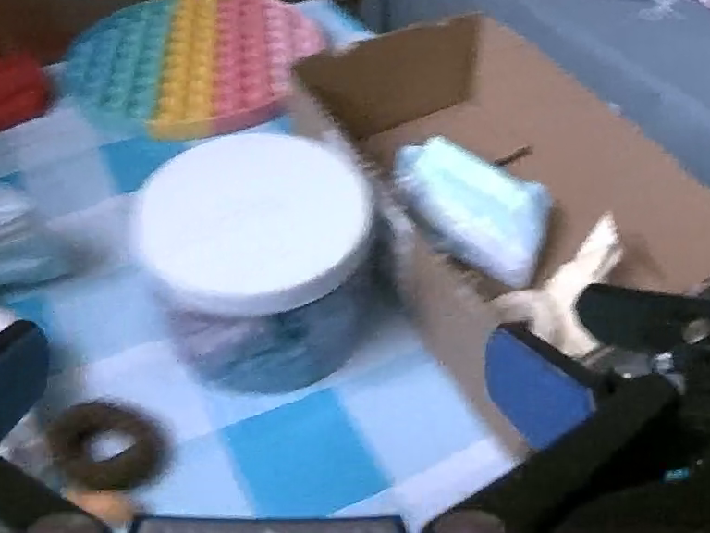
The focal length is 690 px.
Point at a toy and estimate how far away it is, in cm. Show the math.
Location: (200, 63)
Edge pixels: (65, 88), (323, 41)
Span in pixels = √((323 - 65)² + (88 - 41)²) = 262 px
Real span ≈ 20.0 cm
Depth = focal length · real span / span in pixels = 690 · 20.0 / 262 = 52.7 cm
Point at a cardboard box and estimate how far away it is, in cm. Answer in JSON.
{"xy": [467, 80], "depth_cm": 44.0}
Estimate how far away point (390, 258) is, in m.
0.317
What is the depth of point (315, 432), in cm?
28.1
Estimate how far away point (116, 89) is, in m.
0.489
